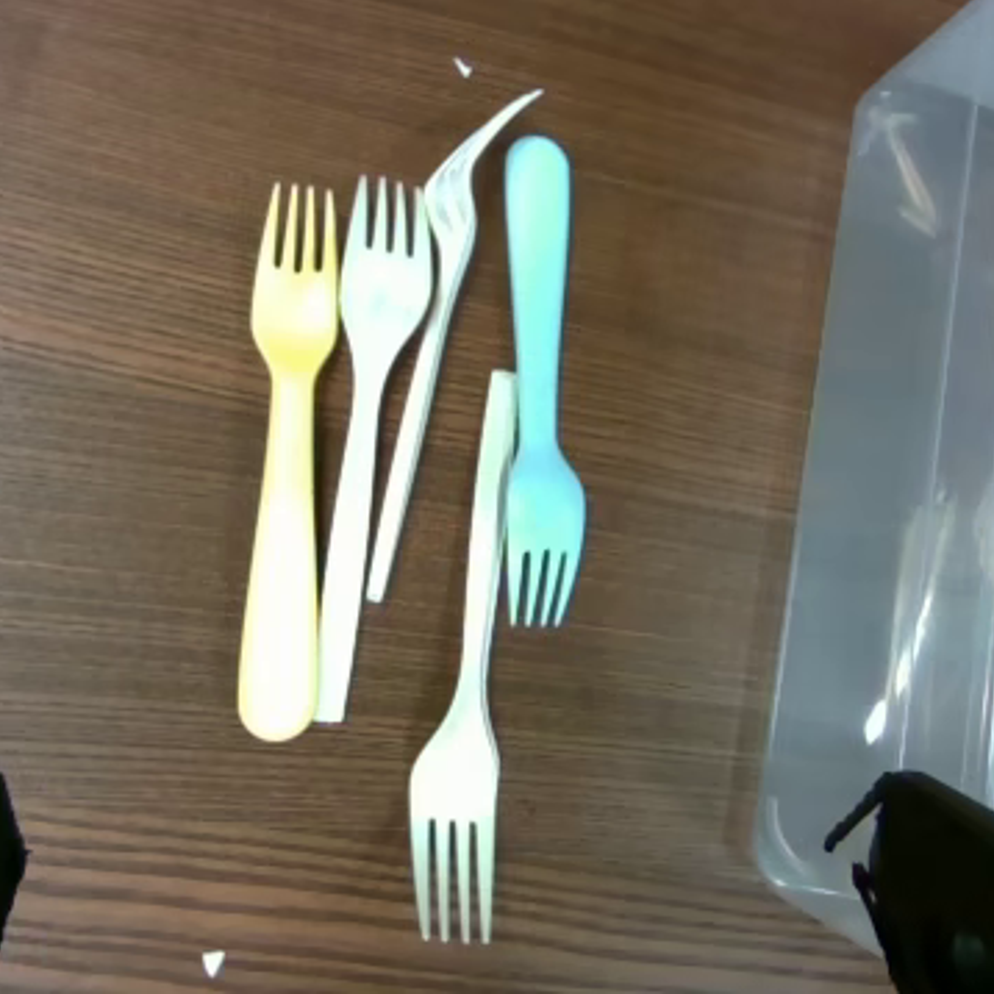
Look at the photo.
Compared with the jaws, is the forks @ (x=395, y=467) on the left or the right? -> Left
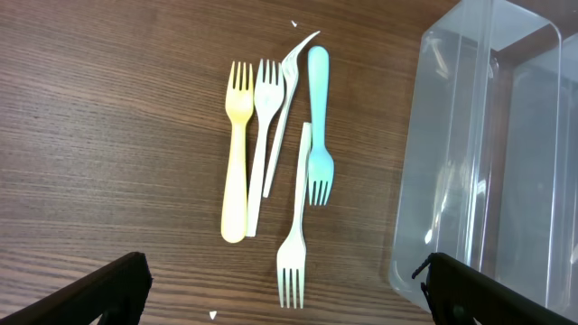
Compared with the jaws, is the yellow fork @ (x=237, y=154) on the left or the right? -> Left
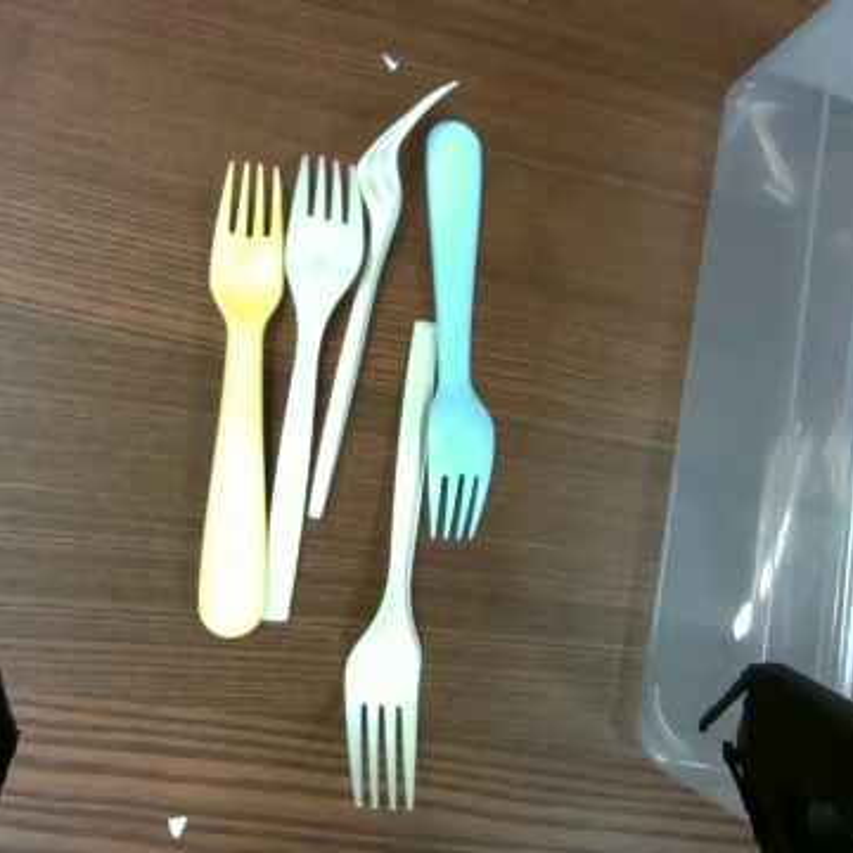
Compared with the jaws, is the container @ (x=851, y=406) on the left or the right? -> Right
